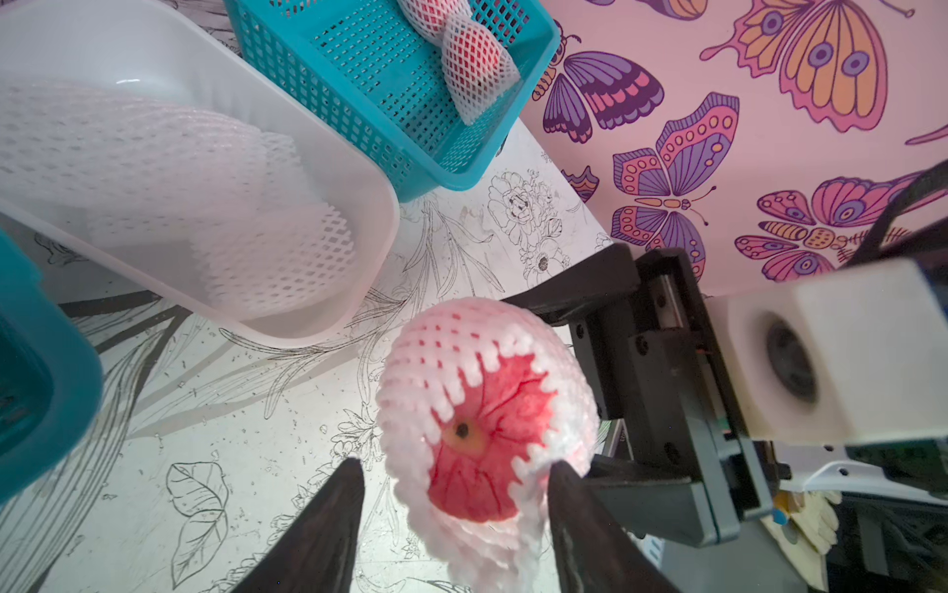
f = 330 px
(1) What's the left-right separation from the fingertips to the white tray at [359, 205] in cm? A rough figure will do. Count right as positive.
Solution: -9
(2) is it lined up with the red apple at [486, 435] within 3 centimeters or not
(Y/N)
Solution: Y
(3) Up or down, and how much, to bring the fingers in line with the white tray at [359, 205] in the wrist camera picture in cm? A rough figure will do. Positive means up.
Solution: 2
